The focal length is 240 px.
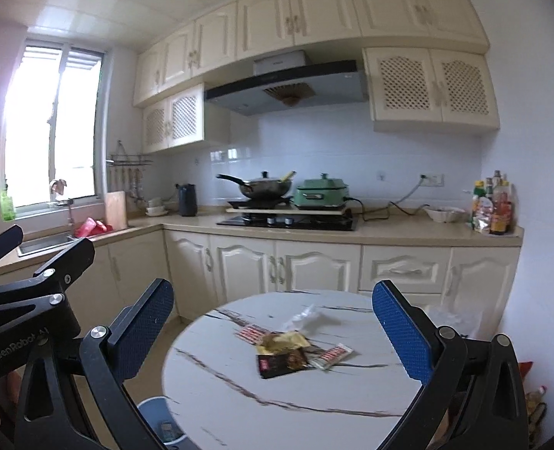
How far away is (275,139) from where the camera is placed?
1.581 meters

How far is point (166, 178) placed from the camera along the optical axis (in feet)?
6.609

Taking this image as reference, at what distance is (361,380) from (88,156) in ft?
6.921

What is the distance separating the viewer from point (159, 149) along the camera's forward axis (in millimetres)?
1657

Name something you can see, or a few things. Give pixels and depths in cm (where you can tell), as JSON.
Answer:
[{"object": "sink", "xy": [49, 242]}, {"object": "green cooker", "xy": [321, 194], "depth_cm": 105.4}, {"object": "yellow packet", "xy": [283, 341], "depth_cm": 44.5}, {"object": "black packet", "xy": [282, 364], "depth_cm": 37.7}, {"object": "wok", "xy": [264, 187], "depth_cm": 126.3}, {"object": "round white marble table", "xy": [274, 419]}]

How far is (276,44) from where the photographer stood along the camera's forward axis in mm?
1025

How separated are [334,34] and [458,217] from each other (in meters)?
1.161

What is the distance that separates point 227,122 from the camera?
1.679 meters

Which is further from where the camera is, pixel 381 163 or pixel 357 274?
pixel 381 163

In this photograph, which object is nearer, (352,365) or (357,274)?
(352,365)

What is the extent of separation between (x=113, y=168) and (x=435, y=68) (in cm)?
225.4

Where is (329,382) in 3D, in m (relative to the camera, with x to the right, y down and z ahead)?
(0.089, 0.267, 0.332)

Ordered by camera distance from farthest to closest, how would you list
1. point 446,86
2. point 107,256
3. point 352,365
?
point 107,256 → point 446,86 → point 352,365

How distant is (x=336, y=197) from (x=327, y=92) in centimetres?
61.1

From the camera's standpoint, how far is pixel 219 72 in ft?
4.131

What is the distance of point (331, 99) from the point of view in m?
1.274

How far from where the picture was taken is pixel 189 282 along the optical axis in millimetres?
1407

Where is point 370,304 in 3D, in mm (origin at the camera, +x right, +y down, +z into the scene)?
(245, 211, 568)
